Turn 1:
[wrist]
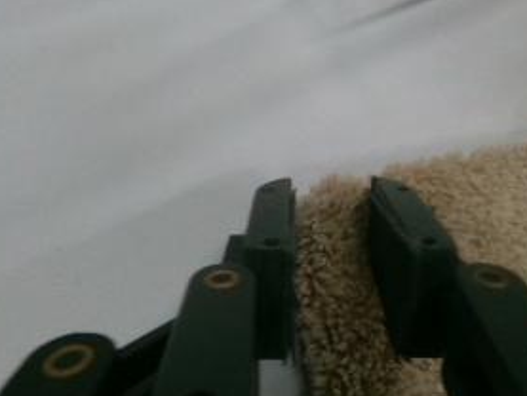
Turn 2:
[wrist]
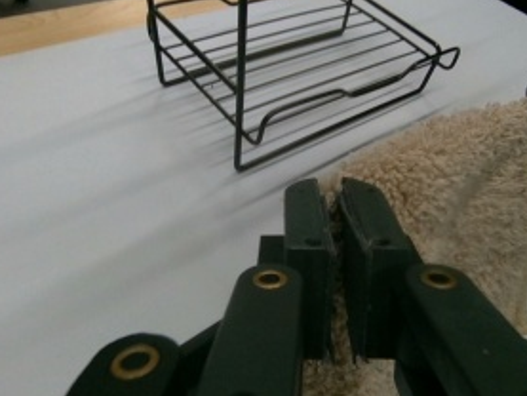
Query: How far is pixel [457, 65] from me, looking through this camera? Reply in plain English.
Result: Roughly 400 millimetres.
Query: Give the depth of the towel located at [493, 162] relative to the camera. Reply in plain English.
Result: 135 millimetres.
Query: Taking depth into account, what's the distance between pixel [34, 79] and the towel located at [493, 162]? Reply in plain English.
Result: I'd say 316 millimetres.
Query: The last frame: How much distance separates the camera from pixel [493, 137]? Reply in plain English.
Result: Roughly 136 millimetres.
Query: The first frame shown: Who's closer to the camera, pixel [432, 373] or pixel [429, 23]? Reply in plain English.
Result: Closer: pixel [432, 373]
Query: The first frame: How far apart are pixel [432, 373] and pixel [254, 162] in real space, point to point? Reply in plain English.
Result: Best guess: 73 millimetres.
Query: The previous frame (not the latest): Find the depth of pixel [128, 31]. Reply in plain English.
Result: Around 137 millimetres.
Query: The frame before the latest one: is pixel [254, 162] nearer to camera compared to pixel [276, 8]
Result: Yes.
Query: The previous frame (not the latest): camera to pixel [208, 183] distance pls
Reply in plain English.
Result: Depth: 120 millimetres.
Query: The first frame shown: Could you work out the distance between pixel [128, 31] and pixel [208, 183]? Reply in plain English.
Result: That's roughly 60 millimetres.
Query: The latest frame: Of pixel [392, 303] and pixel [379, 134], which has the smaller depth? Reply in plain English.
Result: Pixel [392, 303] is the nearer one.
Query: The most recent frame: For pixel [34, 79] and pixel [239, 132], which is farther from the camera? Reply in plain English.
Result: That's pixel [34, 79].
